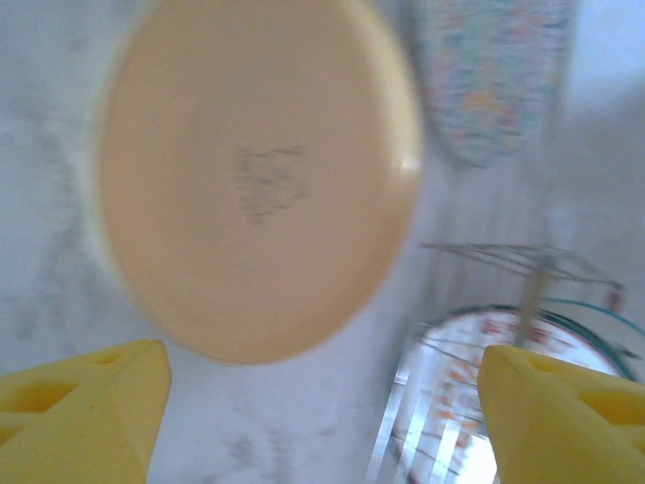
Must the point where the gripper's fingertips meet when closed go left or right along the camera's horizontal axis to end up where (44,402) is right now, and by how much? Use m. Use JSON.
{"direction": "left", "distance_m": 0.052}

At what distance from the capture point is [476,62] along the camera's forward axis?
317mm

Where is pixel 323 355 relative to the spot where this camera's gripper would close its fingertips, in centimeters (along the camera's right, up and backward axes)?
(0.0, -5.3, -19.0)

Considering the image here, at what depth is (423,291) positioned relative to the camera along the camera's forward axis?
0.360m

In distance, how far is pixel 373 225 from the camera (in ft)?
0.903

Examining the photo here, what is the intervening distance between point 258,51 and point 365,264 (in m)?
0.147

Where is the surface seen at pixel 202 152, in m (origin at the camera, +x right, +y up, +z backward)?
(-0.057, 0.042, -0.190)

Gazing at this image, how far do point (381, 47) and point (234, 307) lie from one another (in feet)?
0.594

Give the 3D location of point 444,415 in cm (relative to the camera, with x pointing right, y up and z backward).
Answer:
(10.0, -14.2, -31.8)

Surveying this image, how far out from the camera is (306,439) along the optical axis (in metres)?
0.294

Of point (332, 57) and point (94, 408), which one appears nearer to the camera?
point (94, 408)

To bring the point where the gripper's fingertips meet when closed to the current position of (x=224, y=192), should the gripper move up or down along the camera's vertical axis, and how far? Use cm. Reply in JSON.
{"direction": "up", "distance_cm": 5.4}

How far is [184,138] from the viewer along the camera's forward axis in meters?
0.183

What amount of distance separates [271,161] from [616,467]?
19.3 centimetres

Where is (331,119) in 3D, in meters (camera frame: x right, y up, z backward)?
(0.006, 0.074, -0.240)

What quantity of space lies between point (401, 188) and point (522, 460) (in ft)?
0.701

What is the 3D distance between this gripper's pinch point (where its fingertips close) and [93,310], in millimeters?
127

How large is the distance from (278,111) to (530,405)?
0.184 metres

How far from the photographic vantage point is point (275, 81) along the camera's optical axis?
20.8 centimetres

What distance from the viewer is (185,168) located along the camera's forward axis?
0.611ft

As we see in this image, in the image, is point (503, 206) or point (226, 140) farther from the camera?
point (503, 206)

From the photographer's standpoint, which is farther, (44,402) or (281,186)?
(281,186)

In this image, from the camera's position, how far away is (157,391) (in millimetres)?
90

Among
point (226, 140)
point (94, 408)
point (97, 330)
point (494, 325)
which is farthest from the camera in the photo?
point (494, 325)

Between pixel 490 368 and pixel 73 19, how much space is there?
0.180m

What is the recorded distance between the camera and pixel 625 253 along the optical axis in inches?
19.34

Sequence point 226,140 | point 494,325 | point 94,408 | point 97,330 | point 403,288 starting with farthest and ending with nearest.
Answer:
point 403,288
point 494,325
point 226,140
point 97,330
point 94,408
